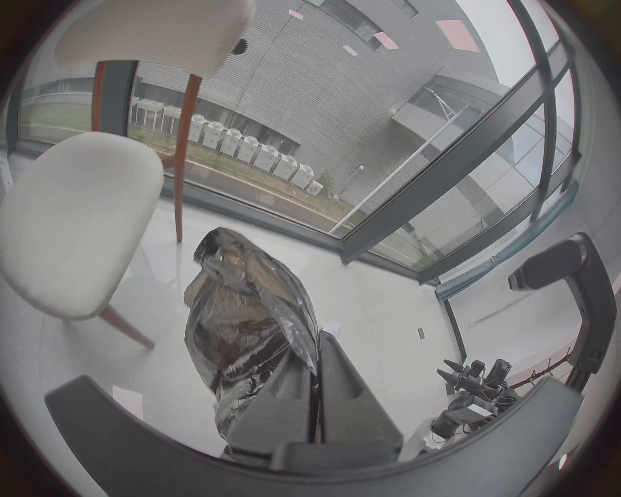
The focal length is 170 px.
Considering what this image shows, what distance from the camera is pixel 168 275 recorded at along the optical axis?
1.681 ft

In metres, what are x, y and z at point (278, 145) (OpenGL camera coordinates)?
(-0.136, 0.443, -0.646)

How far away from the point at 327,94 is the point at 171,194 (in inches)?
31.95

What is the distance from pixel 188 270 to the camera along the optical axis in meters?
0.570

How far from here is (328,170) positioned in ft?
2.546

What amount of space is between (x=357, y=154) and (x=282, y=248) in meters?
0.618

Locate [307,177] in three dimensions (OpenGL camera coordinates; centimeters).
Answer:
(-1.3, 35.1, -79.7)

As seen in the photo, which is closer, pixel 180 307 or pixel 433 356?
pixel 180 307

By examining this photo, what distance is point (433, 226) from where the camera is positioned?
48.56 inches

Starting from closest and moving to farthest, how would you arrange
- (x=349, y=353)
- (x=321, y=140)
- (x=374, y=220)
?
(x=321, y=140) < (x=349, y=353) < (x=374, y=220)

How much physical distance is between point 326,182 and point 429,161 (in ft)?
1.969

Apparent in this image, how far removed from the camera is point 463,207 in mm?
1073

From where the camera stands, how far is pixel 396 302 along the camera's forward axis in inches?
53.58

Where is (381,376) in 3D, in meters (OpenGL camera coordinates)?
(0.430, -0.768, -0.816)

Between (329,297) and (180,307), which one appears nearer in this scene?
(180,307)

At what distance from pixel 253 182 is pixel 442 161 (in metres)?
0.998

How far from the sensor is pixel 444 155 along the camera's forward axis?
678mm

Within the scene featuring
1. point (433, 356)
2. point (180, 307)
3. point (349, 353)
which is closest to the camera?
point (180, 307)

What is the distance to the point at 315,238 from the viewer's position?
106.3cm

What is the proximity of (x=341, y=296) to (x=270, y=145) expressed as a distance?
0.894 m

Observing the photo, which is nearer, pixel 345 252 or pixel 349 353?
pixel 349 353

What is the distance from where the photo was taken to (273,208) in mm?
929

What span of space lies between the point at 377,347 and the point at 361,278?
499 mm
